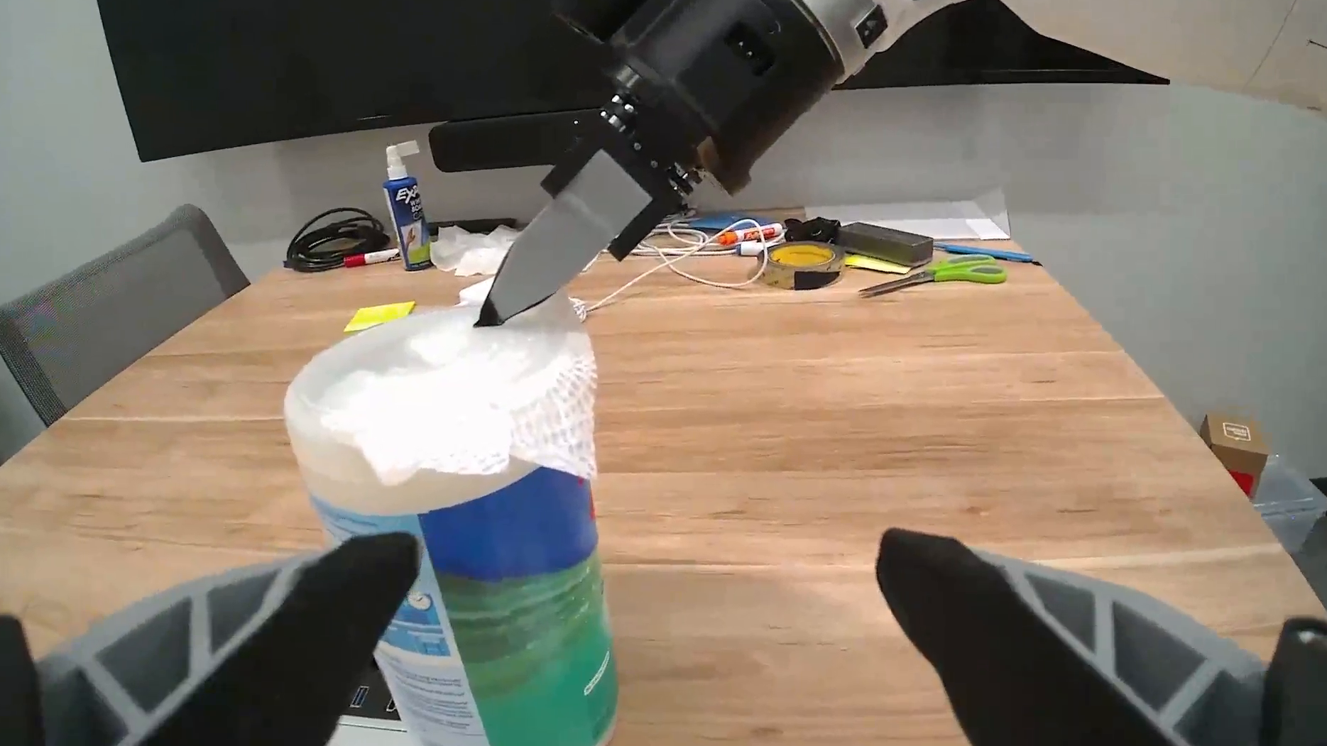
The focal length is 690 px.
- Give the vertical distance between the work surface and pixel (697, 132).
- approximately 28.0 cm
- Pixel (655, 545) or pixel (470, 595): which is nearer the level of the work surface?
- pixel (655, 545)
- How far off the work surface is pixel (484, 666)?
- approximately 10.8 cm
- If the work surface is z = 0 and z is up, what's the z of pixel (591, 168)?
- approximately 27.5 cm
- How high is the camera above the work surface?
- approximately 32.3 cm
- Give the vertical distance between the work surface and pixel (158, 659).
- approximately 26.9 cm
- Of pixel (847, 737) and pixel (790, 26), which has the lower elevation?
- pixel (847, 737)
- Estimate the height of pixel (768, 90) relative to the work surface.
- approximately 29.2 cm
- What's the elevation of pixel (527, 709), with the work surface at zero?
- approximately 7.5 cm
